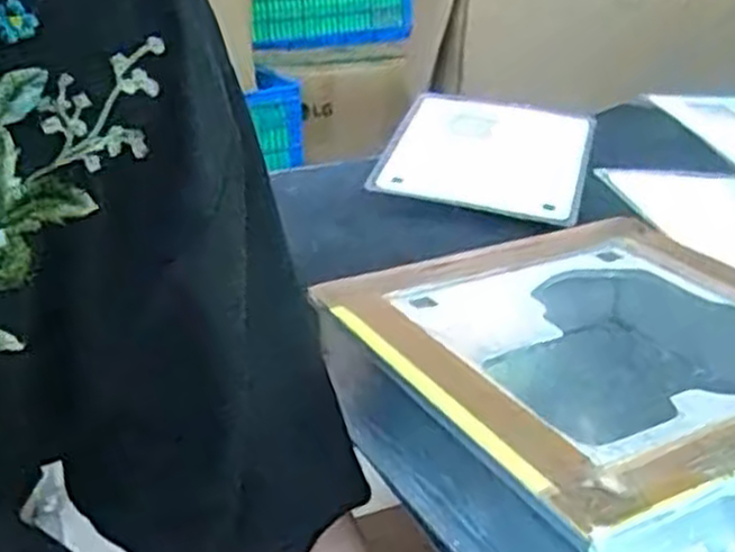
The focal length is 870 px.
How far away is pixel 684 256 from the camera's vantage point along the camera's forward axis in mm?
447

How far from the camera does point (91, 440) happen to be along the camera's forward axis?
376 mm

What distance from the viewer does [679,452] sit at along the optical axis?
292 millimetres

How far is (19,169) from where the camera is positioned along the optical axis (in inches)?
10.28

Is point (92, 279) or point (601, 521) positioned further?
point (92, 279)

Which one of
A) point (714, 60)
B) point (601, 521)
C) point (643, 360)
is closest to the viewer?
point (601, 521)

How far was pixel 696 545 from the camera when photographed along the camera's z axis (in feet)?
0.972

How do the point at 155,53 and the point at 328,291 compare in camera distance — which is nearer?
the point at 155,53

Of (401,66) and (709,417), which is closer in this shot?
(709,417)

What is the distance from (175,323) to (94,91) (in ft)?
0.297

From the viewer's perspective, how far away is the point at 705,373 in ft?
1.478

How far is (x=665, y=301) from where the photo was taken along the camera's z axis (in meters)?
0.472

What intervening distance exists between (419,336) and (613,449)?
0.336 ft

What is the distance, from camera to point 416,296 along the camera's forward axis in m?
0.415

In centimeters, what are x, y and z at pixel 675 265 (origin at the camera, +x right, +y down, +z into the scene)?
(15.7, -0.5, 43.7)

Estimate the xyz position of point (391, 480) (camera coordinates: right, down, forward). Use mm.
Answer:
(11, 91, 383)

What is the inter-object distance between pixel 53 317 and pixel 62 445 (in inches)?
3.16

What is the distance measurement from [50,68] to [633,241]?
31.4 cm

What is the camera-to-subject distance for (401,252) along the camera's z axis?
63.0 cm

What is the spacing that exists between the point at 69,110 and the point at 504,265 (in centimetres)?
24.9

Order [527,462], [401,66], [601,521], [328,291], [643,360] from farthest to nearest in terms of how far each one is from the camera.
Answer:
[401,66]
[643,360]
[328,291]
[527,462]
[601,521]

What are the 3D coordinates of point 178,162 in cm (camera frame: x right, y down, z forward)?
(-5.9, -3.5, 28.1)

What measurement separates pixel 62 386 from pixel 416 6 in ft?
7.761
